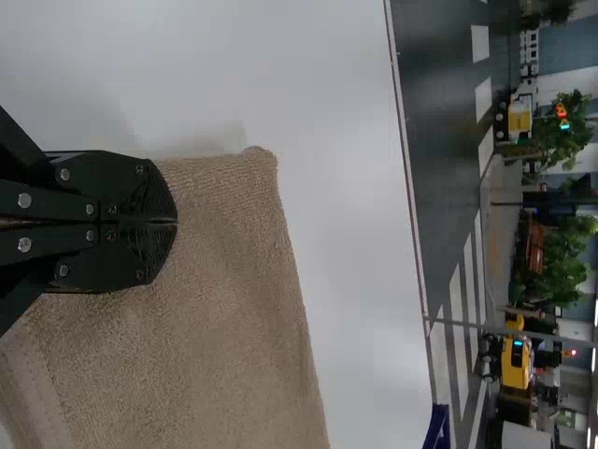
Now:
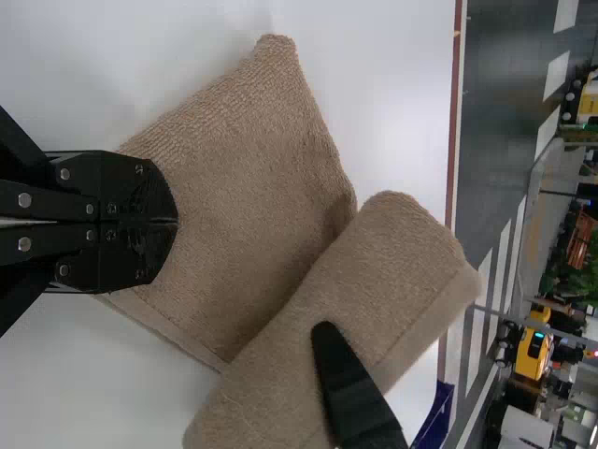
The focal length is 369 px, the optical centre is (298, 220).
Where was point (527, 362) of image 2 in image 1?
[512, 373]
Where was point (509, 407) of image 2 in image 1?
[505, 423]
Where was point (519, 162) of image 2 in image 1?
[467, 180]
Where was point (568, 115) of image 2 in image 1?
[501, 133]
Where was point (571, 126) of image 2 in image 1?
[505, 143]
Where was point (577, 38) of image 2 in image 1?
[495, 67]
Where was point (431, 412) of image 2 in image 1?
[428, 436]
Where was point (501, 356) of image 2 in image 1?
[487, 371]
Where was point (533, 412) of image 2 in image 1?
[528, 424]
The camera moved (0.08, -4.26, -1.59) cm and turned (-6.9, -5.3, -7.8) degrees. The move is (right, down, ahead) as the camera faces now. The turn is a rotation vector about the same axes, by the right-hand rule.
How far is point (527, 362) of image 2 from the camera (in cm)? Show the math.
In image 1: (512, 373)
Lens distortion: small
With the camera's turn undone = (512, 373) rotated by (6.9, 5.3, 7.8) degrees = (528, 360)
Disparity in y = 360 − 362 = -2 px, too small to triangulate
Depth ≈ 626.5 cm
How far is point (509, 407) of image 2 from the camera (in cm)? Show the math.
In image 1: (505, 423)
Lens distortion: small
With the camera's turn undone = (505, 423) rotated by (6.9, 5.3, 7.8) degrees = (511, 405)
Disparity in x = 511 − 509 = 2 px, too small to triangulate
Depth ≈ 742.7 cm
